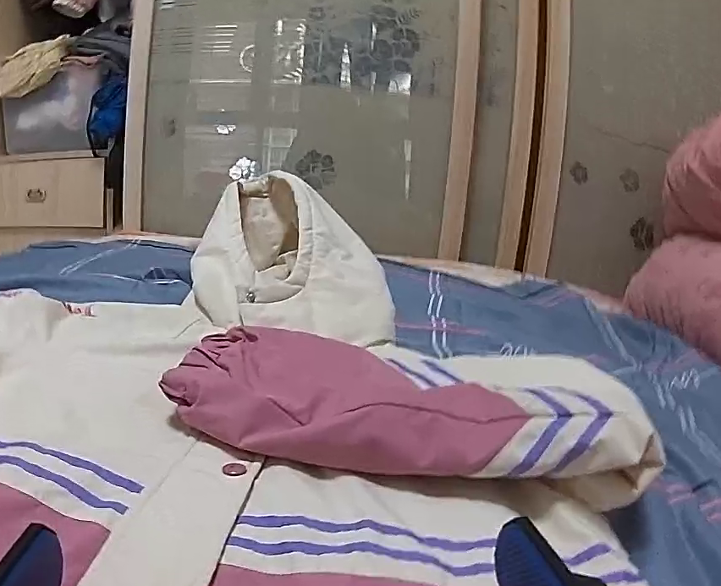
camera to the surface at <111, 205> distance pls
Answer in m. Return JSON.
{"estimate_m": 1.267}
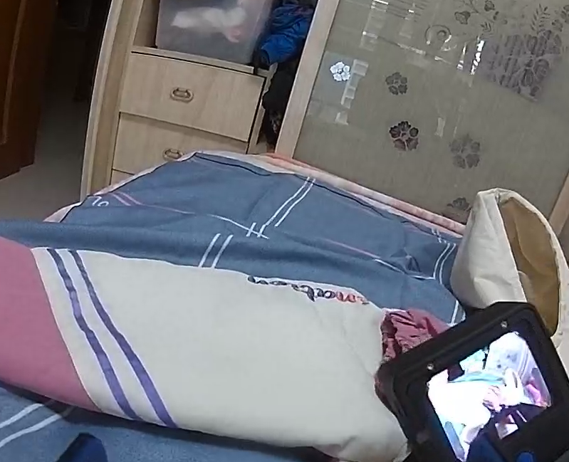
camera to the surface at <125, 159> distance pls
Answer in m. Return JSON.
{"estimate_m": 1.328}
